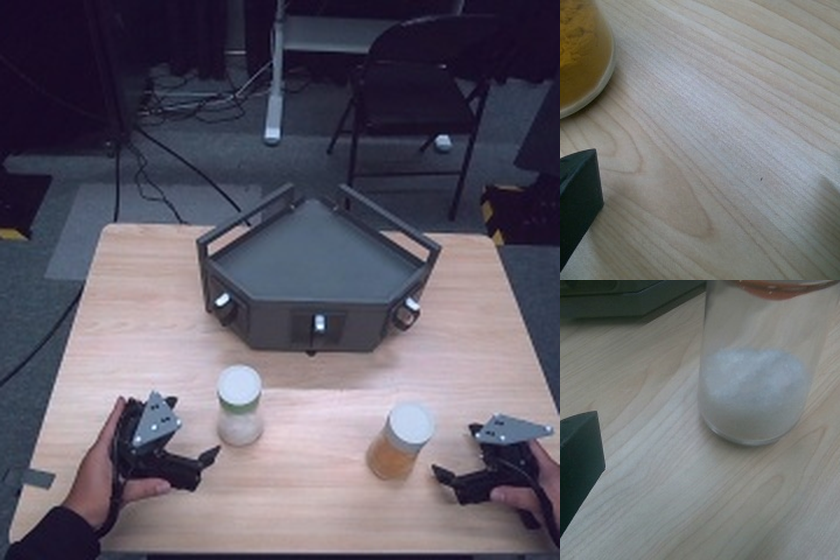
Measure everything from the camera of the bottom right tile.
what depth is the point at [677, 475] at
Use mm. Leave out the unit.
172
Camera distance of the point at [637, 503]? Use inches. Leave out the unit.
6.4
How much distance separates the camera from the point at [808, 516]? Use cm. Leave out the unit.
15.7
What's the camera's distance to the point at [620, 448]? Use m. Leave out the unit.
0.184
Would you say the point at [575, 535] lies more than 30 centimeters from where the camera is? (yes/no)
No.
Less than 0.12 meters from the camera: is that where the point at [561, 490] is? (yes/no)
Yes.
